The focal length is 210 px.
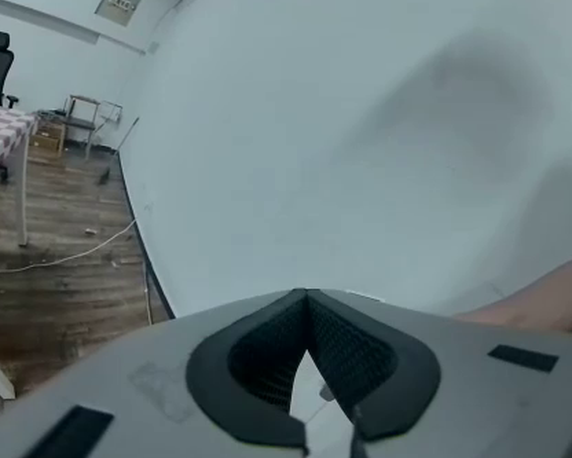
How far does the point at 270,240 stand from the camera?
0.616 metres

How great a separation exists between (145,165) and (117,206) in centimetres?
54.2

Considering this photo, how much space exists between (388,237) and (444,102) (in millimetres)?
313

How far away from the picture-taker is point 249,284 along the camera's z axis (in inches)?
26.62

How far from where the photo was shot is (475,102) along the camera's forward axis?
0.268 meters

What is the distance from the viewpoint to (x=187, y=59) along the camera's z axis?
3.592 ft

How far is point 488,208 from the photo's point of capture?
0.283 m

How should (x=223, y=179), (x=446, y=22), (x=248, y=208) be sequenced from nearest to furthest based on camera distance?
(x=446, y=22) → (x=248, y=208) → (x=223, y=179)

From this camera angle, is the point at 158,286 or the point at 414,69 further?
the point at 158,286

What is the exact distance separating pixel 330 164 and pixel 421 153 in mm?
213

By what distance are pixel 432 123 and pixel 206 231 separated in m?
0.826

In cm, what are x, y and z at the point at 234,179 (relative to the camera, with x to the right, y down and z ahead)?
(-18.5, -17.2, 71.7)

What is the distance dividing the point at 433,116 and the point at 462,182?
151 mm

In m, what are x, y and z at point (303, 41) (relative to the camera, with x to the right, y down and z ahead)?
(0.048, -0.613, 0.515)

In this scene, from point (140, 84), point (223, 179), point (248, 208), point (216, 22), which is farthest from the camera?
point (140, 84)

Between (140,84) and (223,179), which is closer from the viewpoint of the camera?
(223,179)

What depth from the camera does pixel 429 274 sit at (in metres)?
0.360

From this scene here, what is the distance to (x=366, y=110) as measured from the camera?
0.417m

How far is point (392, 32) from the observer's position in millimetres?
343

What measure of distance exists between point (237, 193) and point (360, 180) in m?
0.432

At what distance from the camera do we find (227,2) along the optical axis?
0.841 m

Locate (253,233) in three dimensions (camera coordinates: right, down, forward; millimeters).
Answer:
(-101, 14, 658)
